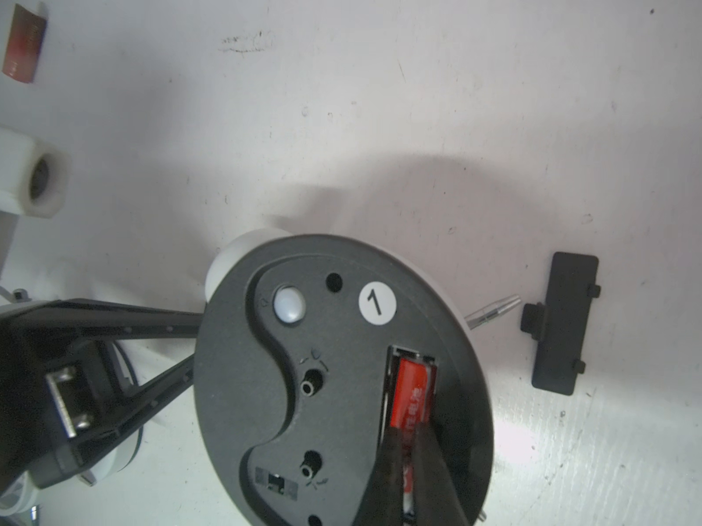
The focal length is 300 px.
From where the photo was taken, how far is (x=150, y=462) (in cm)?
23.8

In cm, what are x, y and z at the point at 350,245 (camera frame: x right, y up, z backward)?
(0.1, 0.5, -9.3)

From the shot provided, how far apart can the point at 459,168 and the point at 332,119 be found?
72mm

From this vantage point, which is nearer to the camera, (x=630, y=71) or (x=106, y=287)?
(x=630, y=71)

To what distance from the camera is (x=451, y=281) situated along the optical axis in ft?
0.441

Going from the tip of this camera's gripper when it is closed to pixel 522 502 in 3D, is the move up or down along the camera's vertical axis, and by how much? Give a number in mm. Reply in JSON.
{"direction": "down", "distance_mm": 49}

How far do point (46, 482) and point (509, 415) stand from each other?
196 millimetres

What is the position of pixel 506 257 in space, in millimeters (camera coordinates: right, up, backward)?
(70, 2, -124)

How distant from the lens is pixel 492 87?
0.414 ft

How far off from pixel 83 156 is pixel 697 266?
0.376 m

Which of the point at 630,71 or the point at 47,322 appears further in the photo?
the point at 47,322

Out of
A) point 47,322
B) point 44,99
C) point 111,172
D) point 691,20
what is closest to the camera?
point 691,20

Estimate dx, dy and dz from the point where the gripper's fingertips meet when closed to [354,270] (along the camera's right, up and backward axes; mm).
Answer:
(-11, 52, -2)

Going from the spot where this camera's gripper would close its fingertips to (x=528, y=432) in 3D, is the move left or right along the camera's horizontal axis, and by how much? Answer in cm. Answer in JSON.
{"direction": "right", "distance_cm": 6.7}

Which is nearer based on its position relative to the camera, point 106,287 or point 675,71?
point 675,71

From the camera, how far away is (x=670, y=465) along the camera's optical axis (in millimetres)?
99

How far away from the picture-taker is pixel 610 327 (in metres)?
0.107

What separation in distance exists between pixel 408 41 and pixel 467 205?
0.263 feet

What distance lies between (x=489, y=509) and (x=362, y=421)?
0.093 meters

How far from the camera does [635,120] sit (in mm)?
103

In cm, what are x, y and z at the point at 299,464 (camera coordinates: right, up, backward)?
(-1.8, -6.9, -10.8)

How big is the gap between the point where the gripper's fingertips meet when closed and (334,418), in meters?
0.020

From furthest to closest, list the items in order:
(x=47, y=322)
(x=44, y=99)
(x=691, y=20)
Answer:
1. (x=44, y=99)
2. (x=47, y=322)
3. (x=691, y=20)

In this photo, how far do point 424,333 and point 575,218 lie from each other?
0.276 feet

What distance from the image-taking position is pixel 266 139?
0.592 ft

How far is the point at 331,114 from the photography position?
16.2cm

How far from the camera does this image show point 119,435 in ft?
0.474
